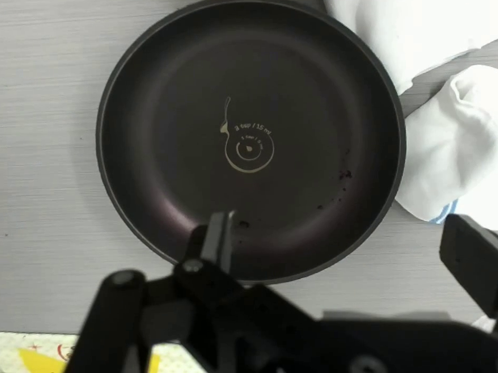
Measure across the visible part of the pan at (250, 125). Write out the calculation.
Real span ≈ 31.1 cm
Opposite edges: (102, 96), (400, 177)
Span in pixels = √((400 - 102)² + (177 - 96)²) = 309 px
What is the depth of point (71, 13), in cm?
40.2
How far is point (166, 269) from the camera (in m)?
0.529
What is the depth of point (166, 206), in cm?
46.9
